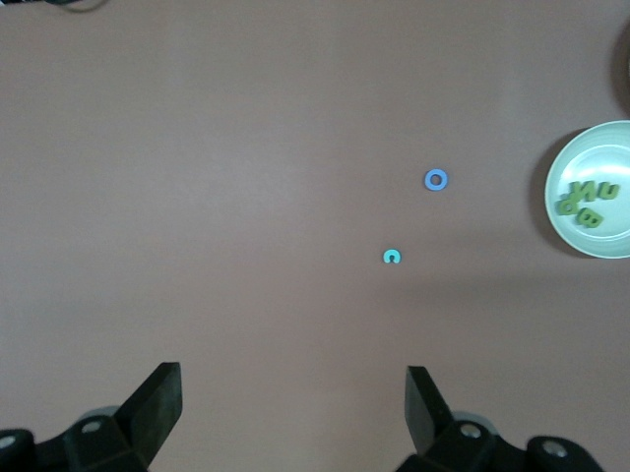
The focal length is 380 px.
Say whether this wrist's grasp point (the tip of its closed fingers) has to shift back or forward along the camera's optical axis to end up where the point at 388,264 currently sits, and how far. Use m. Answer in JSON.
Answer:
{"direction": "forward", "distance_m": 0.448}

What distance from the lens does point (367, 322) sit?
62.5 cm

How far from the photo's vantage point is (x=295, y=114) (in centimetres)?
60.3

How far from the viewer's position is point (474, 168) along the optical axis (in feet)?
1.93

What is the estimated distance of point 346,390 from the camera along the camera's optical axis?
0.64 meters

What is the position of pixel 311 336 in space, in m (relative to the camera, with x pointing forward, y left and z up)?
(0.635, 0.011, -0.161)

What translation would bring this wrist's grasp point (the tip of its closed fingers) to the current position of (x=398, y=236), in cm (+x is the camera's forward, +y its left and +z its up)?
(44.3, -13.7, 6.8)

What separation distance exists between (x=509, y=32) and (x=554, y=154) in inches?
7.66

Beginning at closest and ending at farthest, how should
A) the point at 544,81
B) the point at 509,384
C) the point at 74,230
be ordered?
1. the point at 544,81
2. the point at 509,384
3. the point at 74,230

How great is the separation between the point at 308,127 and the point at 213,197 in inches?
7.58

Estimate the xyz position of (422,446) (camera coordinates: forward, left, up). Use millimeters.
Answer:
(123, -34, -67)

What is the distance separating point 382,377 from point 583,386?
1.045ft

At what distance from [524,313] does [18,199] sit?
0.87m

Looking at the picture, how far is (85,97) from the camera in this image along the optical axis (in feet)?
2.07

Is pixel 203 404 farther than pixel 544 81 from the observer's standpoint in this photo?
Yes

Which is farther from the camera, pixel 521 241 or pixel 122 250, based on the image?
pixel 122 250

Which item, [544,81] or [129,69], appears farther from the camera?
[129,69]

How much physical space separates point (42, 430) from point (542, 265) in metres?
0.92

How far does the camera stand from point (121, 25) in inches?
24.16

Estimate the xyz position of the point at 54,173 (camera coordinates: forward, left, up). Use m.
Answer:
(0.649, 0.452, 0.115)

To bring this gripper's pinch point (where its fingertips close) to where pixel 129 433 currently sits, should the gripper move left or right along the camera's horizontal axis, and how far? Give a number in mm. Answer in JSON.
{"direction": "left", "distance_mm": 46}

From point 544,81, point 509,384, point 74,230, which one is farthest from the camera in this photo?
point 74,230

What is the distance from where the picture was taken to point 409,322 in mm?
619

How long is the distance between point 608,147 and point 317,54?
46.0 cm

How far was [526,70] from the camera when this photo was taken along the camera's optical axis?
1.857ft

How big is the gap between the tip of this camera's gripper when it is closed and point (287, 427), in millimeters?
557

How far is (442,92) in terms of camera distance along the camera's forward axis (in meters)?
0.58
